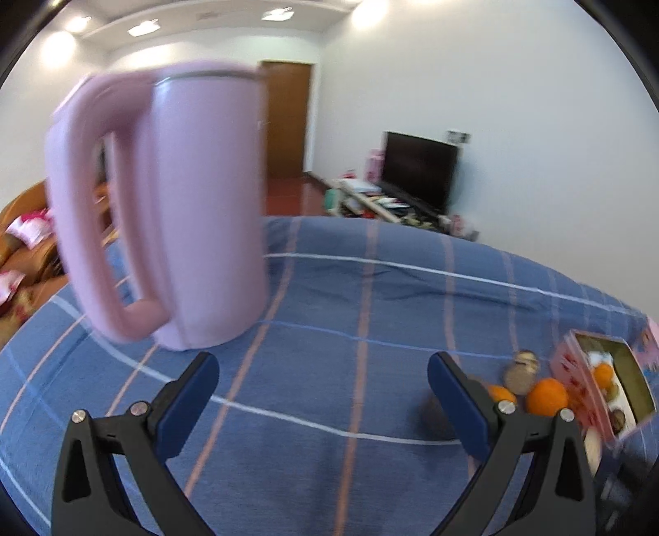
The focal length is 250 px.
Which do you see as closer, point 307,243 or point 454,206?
point 307,243

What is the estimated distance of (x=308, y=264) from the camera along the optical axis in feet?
0.90

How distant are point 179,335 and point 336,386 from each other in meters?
0.13

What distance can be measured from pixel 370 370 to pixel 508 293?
198 mm

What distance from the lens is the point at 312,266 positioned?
274 millimetres

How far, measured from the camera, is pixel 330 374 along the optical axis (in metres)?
0.18

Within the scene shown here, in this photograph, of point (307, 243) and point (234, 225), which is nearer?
point (234, 225)

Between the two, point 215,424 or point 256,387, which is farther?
point 256,387

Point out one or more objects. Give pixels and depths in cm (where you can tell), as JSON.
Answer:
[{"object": "box", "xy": [577, 371]}, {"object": "blue striped cloth", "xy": [371, 289], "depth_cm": 25.8}, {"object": "tall pink jug", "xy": [185, 206], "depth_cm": 13.2}, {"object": "oranges", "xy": [547, 396]}]

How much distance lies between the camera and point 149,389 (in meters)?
0.15

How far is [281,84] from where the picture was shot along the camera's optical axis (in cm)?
302.6

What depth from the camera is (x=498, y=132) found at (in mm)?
974

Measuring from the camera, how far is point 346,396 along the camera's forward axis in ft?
0.55

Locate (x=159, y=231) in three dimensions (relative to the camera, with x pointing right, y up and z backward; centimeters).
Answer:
(-10.1, 3.1, -13.1)

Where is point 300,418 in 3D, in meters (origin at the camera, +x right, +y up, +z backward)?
(-0.014, -0.090, -0.150)

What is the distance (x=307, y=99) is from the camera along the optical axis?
10.816 feet

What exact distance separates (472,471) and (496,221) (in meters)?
1.44

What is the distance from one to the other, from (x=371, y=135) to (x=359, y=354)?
255.2 cm
